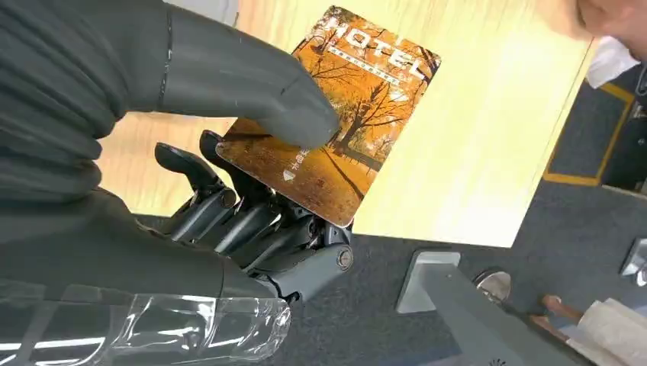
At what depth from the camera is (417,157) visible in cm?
33.4

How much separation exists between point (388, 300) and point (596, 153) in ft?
5.129

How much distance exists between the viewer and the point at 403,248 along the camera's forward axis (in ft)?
4.756

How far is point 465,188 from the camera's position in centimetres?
38.0

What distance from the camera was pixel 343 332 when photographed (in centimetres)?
145.6

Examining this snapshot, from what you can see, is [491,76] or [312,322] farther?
[312,322]

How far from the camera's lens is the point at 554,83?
15.39 inches

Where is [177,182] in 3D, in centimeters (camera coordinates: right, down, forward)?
(-10.5, -0.2, 23.6)

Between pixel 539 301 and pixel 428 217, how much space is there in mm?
2372

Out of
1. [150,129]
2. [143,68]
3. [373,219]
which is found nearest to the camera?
[143,68]

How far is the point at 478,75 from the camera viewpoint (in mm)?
336

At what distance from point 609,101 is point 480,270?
3.931 ft

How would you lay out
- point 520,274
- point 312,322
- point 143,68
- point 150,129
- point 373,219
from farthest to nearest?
point 520,274 > point 312,322 > point 373,219 > point 150,129 > point 143,68

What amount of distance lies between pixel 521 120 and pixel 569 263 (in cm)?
239.9

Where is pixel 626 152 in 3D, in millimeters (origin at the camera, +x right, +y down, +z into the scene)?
(1926, -209, 2083)

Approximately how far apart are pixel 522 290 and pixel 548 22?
6.962ft

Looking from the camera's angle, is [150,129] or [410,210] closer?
[150,129]

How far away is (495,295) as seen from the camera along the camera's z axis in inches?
73.63

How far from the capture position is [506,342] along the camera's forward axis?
1.123 meters

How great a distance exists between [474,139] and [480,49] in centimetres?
9.2

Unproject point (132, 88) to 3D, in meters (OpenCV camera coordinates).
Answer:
(-0.046, -0.024, 0.079)

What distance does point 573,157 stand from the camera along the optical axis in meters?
1.837
